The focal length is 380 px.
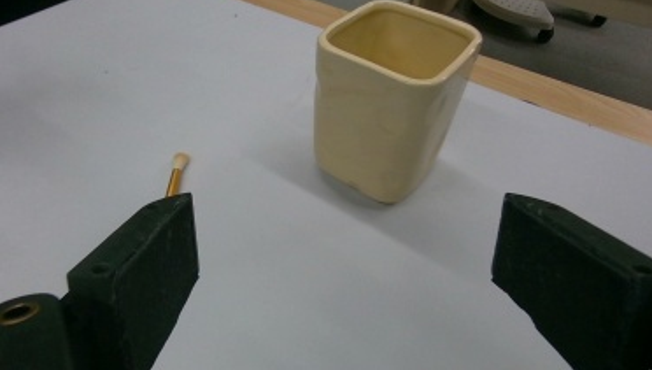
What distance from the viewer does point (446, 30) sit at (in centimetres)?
24.7

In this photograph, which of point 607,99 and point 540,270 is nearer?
point 540,270

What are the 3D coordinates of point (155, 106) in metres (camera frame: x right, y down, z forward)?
(-0.159, -0.073, 0.346)

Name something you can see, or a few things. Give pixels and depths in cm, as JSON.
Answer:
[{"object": "cream cup", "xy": [391, 102], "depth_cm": 21.1}]

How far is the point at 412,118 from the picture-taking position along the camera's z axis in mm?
213

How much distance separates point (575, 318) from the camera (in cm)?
7.7

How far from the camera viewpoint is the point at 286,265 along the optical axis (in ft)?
0.800

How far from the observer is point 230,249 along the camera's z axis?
0.250 m

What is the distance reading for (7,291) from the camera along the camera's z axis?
0.222 metres

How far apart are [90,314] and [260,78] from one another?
347 millimetres

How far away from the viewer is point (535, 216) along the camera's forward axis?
0.086 metres

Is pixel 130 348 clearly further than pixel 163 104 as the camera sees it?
No

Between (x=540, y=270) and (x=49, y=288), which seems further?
(x=49, y=288)

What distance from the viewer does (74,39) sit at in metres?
0.418

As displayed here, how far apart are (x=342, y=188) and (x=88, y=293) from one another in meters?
0.235

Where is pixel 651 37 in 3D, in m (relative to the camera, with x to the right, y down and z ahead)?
(1.387, -0.629, 1.686)

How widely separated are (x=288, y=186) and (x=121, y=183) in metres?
0.127

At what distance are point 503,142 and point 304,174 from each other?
6.89 inches
